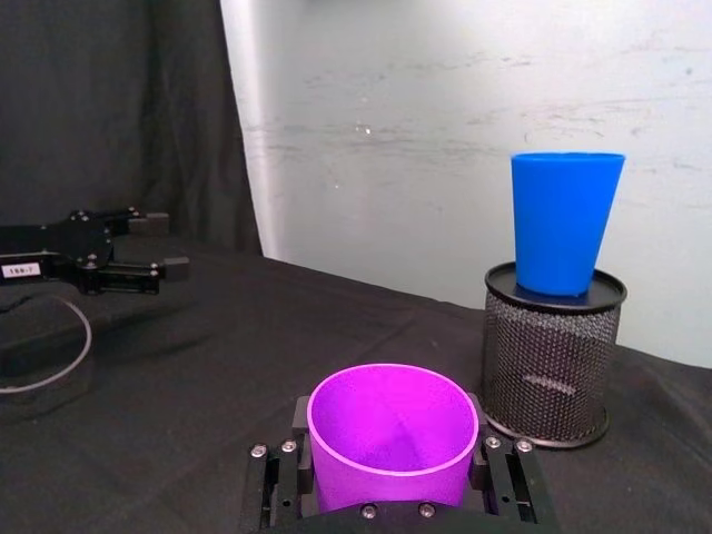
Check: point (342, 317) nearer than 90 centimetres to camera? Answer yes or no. yes
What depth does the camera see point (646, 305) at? about 63.8 centimetres
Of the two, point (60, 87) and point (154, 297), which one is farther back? point (60, 87)
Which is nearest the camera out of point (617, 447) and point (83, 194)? point (617, 447)
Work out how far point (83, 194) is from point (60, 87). about 17.9 centimetres
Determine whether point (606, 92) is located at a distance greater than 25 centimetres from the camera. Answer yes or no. yes
